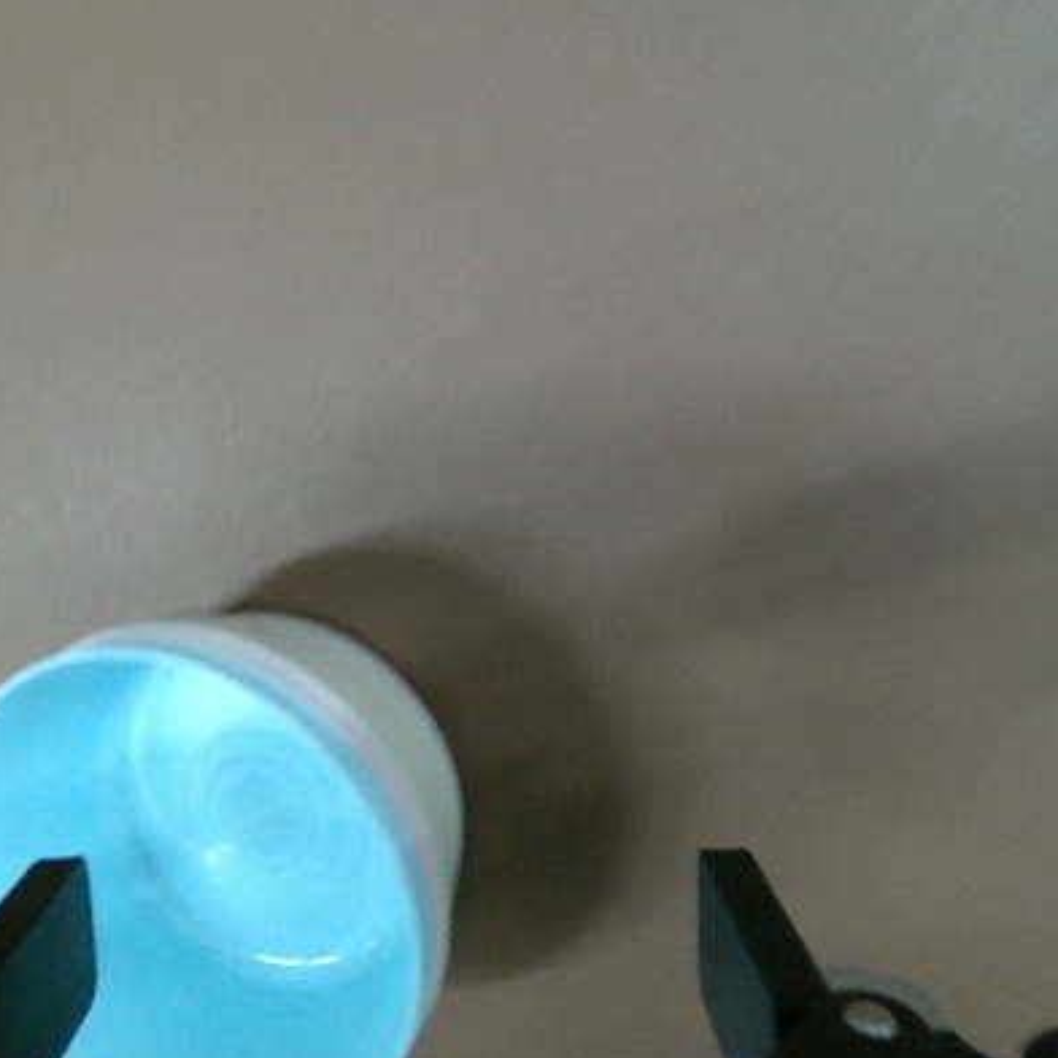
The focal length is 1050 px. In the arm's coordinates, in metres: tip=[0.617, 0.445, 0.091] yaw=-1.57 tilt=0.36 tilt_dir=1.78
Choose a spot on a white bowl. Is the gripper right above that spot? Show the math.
White bowl: pixel (411, 757)
Where the gripper would land: (549, 675)
Error right in the image ≈ -0.023 m
Error up in the image ≈ -0.010 m
Image right, in the arm's axes = (cos(yaw), sin(yaw)) = (cos(-1.57), sin(-1.57)) = (0.001, -1.000)
Image up, in the arm's axes = (-sin(yaw), cos(yaw)) = (1.000, 0.001)
Move = error right × image right + error up × image up = -0.023 × (0.001, -1.000) + (-0.010) × (1.000, 0.001) = (-0.010, 0.023) m
Target = tip + move = (0.617, 0.445) + (-0.010, 0.023) = (0.607, 0.468) m
Distance to move = √((-0.010)² + 0.023²) = 0.025 m
Lined up (within 0.02 m)? 0.025 ≥ 0.02, so no
